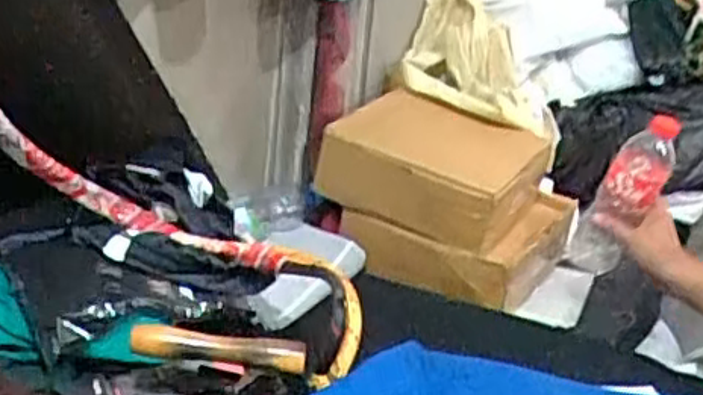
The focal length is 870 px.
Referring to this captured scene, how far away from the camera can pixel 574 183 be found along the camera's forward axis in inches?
59.17

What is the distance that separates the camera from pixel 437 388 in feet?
2.83

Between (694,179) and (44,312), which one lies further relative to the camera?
(694,179)

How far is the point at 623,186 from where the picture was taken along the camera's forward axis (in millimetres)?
1121

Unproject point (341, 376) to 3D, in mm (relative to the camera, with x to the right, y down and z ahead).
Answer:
(-10, 172, 833)

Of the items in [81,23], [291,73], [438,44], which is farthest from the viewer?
[438,44]

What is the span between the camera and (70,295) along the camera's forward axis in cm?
92.0

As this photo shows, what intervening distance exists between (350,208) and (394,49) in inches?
13.70

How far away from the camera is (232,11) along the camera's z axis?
101.1 centimetres

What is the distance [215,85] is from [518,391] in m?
0.52

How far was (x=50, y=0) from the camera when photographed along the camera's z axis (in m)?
0.80

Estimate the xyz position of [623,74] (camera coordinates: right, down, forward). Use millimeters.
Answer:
(462, -209, 1551)

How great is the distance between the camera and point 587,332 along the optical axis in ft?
3.98

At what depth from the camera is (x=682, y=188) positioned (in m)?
1.53

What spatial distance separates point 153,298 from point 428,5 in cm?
78.8

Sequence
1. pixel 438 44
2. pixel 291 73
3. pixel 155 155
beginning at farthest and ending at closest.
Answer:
pixel 438 44 > pixel 291 73 > pixel 155 155

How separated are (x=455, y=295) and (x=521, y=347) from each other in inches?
4.55

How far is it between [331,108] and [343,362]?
55.4cm

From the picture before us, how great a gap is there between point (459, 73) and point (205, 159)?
486 mm

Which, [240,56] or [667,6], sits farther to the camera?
[667,6]

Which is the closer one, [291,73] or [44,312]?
[44,312]

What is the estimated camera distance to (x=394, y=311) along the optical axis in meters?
1.17

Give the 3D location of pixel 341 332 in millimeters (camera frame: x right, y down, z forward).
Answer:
(-10, 132, 847)
